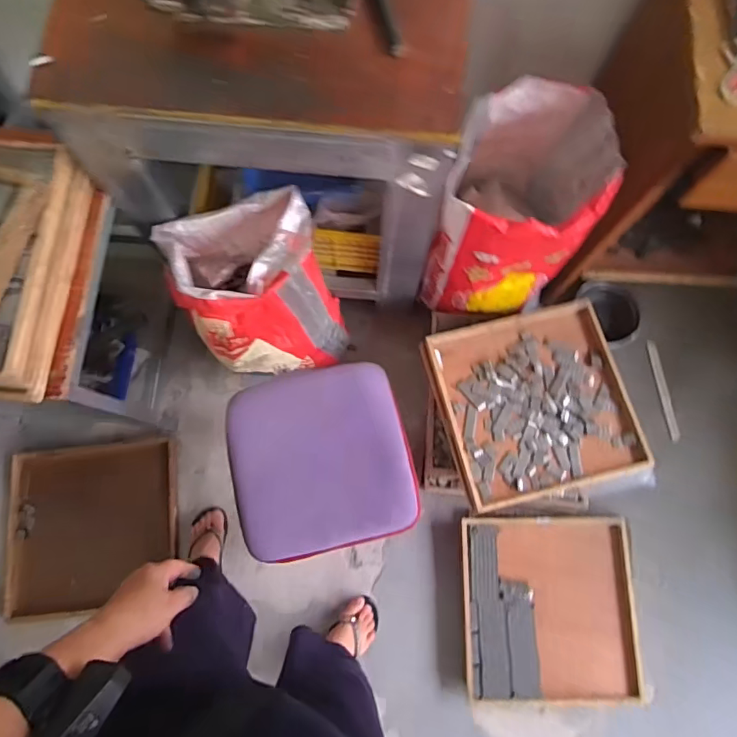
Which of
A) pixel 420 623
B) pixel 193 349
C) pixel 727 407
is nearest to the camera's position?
pixel 420 623

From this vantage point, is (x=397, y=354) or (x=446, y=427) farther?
(x=397, y=354)

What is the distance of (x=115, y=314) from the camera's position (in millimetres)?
1292

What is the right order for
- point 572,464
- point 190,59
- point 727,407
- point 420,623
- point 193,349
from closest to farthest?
point 190,59, point 572,464, point 420,623, point 193,349, point 727,407

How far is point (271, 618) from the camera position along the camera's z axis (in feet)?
3.95

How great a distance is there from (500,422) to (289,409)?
1.656ft

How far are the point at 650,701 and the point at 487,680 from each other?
0.45 m

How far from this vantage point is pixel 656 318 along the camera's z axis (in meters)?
1.70

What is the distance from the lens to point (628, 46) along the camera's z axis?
1.03 metres

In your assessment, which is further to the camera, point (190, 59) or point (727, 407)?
point (727, 407)

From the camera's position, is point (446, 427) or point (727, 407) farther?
point (727, 407)

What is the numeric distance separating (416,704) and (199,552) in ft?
2.03

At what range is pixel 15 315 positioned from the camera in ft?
2.50

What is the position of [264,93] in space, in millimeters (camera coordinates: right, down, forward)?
(-159, -419, 761)

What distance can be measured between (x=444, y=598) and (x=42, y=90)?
129.5 cm

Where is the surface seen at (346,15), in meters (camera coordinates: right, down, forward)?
(-0.030, -0.492, 0.695)

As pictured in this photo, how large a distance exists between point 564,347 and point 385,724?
966 millimetres

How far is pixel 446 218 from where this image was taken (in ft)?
2.83

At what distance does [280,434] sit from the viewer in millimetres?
881

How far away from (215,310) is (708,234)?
4.338ft

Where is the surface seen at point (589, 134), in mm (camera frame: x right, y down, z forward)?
(376, -398, 850)

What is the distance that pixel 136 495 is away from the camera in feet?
4.20

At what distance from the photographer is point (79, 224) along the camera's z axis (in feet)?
2.84
